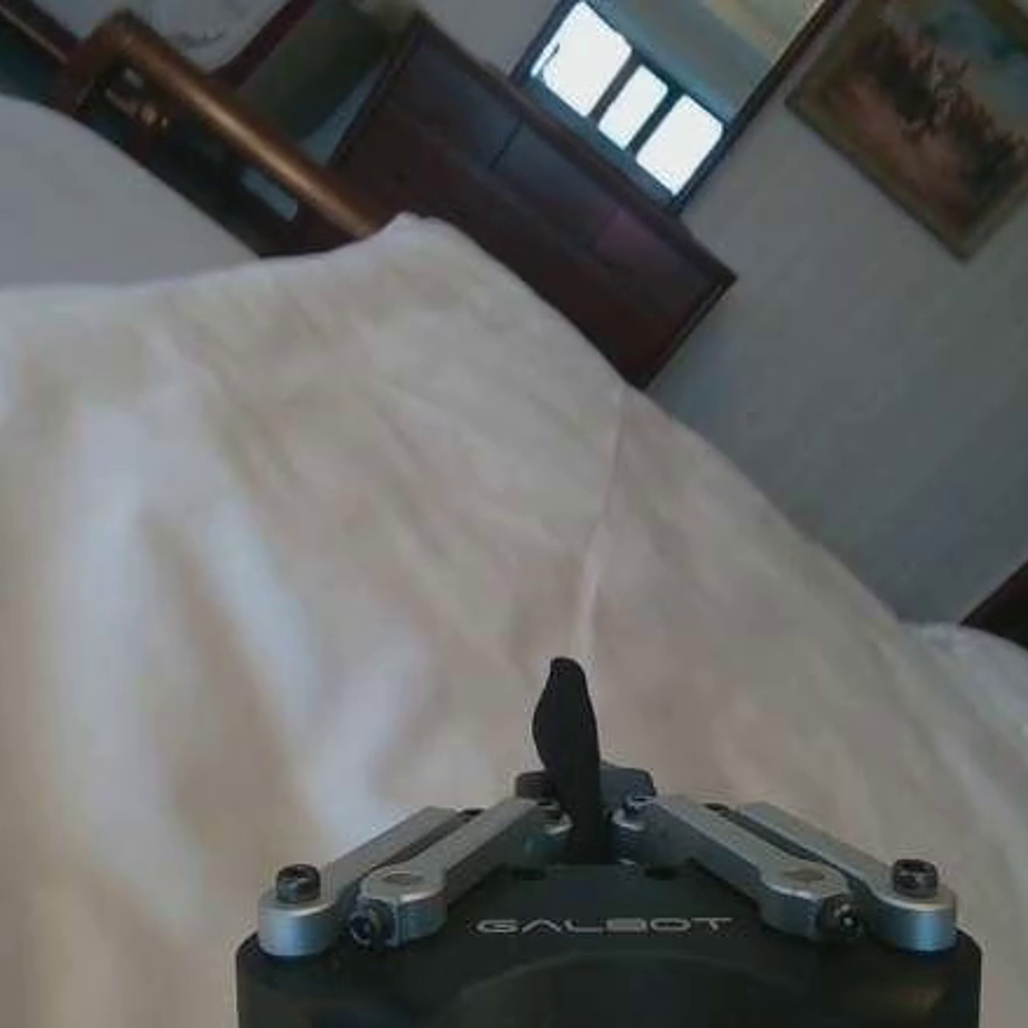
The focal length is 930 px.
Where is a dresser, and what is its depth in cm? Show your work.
Position in the image: (446, 141)
Endpoints: (372, 89), (692, 330)
Size in the image = sqrt((692 - 372)^2 + (330 - 89)^2) = 401 px
Actual size: about 113.9 cm
Depth = focal length * actual size / size in the image = 930 * 113.9 / 401 = 264.2 cm
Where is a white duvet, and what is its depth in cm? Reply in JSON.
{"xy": [176, 584], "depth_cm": 28.0}
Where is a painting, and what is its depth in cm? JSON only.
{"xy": [951, 99], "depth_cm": 288.5}
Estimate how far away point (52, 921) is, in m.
0.17
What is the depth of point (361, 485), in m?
0.42
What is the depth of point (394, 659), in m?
0.32
